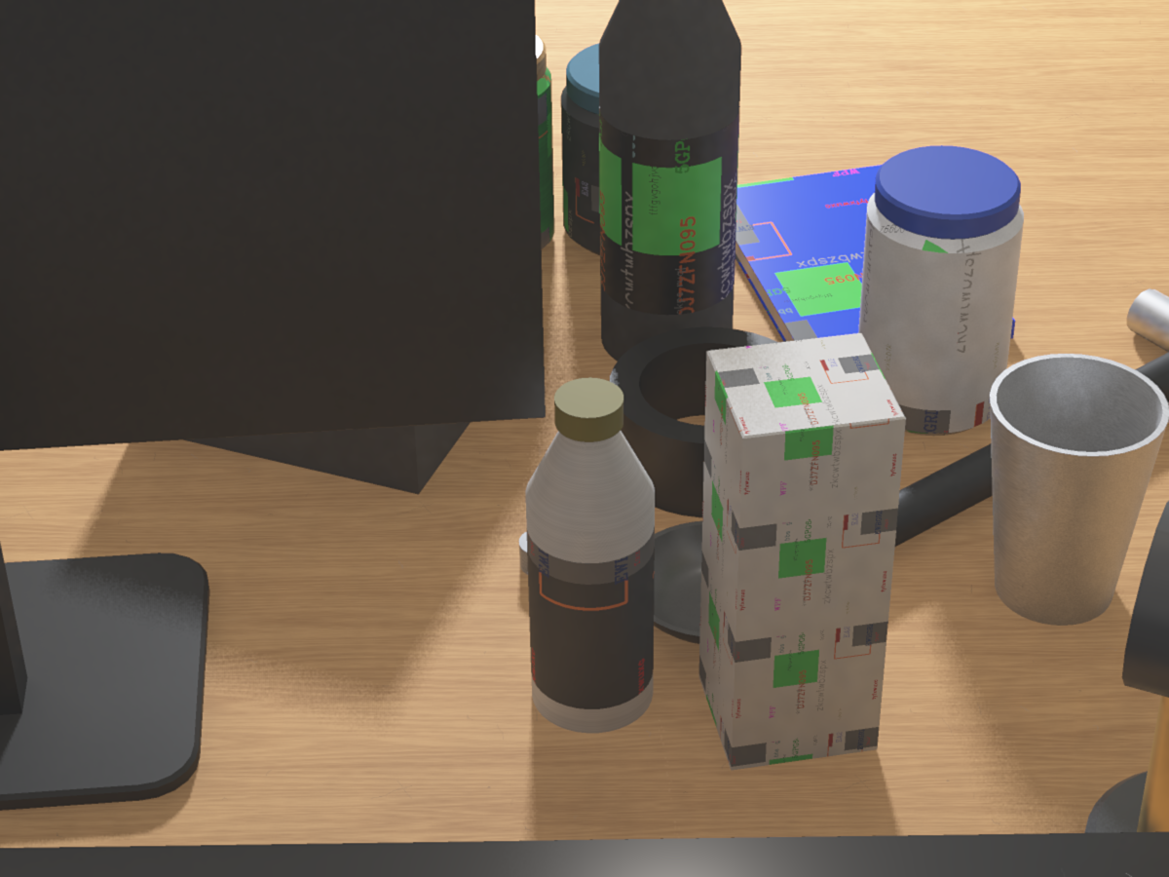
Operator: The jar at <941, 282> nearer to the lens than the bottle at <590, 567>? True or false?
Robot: False.
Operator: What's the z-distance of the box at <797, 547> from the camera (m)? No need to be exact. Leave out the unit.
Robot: 1.0
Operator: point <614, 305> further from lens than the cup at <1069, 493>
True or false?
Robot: True.
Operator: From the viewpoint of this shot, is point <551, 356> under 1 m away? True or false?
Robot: False.
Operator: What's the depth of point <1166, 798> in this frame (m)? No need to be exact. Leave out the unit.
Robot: 1.0
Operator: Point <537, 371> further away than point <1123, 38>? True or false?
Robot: False.
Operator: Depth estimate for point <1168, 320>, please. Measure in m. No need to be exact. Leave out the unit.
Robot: 1.3
